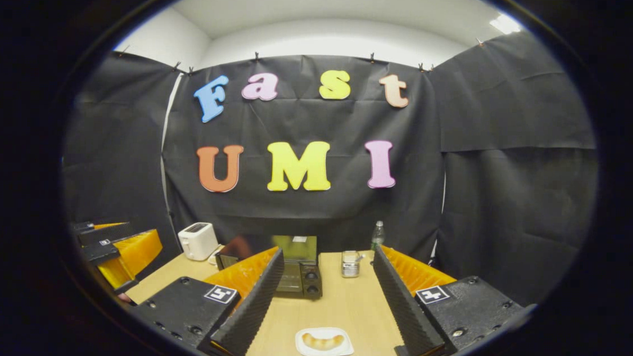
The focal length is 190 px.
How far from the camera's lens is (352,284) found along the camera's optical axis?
1.881 ft

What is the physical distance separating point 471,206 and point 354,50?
145.3 cm

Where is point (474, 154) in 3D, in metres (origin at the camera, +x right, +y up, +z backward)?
(0.875, 0.152, -0.708)

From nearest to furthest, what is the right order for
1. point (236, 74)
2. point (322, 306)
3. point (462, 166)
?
point (322, 306) < point (462, 166) < point (236, 74)

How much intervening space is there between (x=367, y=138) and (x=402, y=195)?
1.478ft

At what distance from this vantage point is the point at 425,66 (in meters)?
1.030

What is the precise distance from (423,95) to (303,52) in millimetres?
951

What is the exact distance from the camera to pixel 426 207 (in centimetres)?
98.5

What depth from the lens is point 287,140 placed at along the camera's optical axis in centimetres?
102.2

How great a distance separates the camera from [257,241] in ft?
2.054

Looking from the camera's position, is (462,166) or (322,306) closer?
(322,306)

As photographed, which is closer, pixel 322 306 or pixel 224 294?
pixel 224 294

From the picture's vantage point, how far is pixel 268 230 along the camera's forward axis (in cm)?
97.6

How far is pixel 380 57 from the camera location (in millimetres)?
1028

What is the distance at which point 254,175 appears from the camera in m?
0.996

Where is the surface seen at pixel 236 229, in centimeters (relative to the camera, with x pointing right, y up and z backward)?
(-47.0, -33.6, -93.0)

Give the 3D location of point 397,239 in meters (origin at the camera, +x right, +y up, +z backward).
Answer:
(0.508, -0.446, -0.995)

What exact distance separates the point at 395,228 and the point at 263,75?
1408 mm

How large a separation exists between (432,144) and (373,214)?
0.658m

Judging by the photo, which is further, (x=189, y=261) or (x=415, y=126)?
(x=415, y=126)

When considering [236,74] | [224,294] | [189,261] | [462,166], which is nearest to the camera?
[224,294]

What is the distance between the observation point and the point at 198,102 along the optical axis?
0.838m

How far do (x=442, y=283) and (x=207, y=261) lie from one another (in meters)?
0.946
